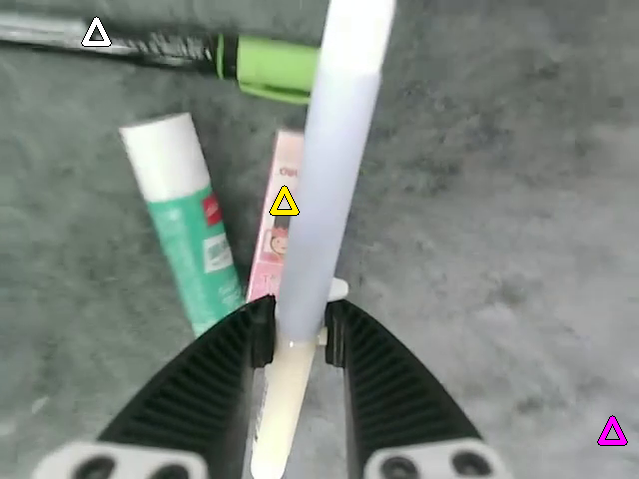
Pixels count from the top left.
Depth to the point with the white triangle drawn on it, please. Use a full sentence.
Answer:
The point with the white triangle drawn on it appears at a camera distance of 4.8 inches.
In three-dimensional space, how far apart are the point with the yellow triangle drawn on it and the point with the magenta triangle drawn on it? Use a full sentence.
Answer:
The Euclidean distance from the point with the yellow triangle drawn on it to the point with the magenta triangle drawn on it measures 7.6 inches.
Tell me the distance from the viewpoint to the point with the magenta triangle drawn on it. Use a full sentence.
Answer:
The point with the magenta triangle drawn on it lies at roughly 8.3 inches from the camera.
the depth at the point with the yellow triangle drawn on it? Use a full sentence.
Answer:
The distance from the camera to the point with the yellow triangle drawn on it is 5.4 inches.
